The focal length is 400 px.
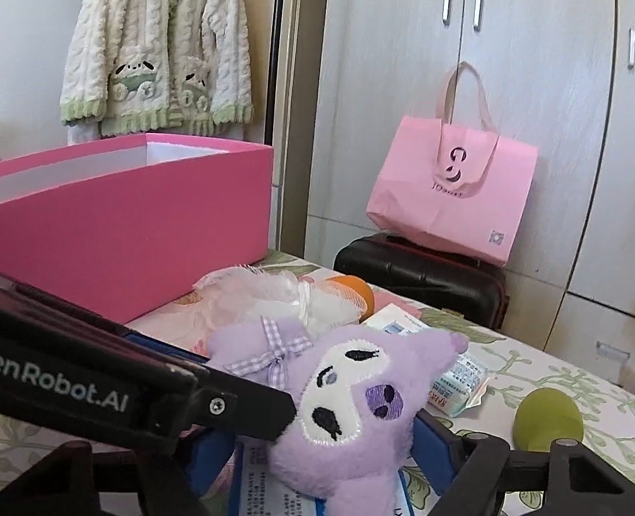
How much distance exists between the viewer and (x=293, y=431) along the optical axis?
0.12 metres

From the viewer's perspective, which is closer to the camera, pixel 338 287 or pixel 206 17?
pixel 338 287

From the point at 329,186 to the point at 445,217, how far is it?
0.38m

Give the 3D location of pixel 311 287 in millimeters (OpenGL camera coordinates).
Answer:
(-4, -18, -242)

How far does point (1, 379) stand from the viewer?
55mm

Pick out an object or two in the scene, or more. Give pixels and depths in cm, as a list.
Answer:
- blue-and-white packet (280, 502): 13.2 cm

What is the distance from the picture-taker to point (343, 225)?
108.4 centimetres

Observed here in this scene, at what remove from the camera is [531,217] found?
0.83 meters

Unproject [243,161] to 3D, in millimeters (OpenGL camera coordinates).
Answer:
(-61, 82, -333)

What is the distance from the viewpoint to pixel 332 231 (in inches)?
43.42

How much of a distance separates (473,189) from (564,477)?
776 millimetres

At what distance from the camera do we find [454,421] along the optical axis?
0.21 metres

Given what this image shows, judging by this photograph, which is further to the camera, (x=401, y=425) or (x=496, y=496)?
(x=401, y=425)

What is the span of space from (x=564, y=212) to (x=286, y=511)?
0.89 meters

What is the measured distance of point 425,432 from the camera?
11.7 centimetres

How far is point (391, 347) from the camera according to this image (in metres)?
0.15

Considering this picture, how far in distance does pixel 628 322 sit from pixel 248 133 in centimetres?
120.5

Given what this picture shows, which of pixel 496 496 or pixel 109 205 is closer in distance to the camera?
pixel 496 496
